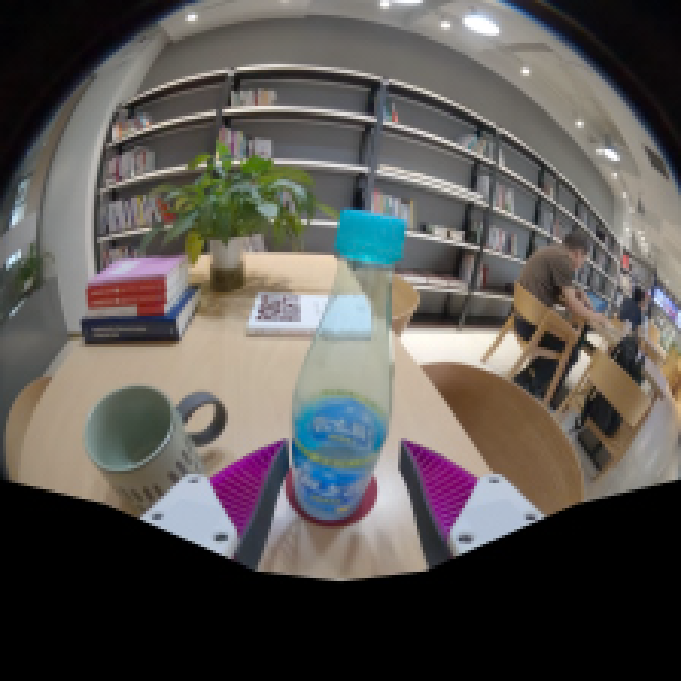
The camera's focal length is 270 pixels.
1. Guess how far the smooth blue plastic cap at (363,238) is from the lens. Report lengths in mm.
102 mm or so.
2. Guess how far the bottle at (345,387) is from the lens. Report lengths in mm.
127 mm or so.
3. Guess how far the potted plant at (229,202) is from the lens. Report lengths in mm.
432 mm or so.
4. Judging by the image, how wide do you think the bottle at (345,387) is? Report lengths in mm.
About 44 mm across.
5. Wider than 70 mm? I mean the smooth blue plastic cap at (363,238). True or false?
False
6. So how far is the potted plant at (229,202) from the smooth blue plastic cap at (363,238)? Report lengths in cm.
About 45.9 cm apart.
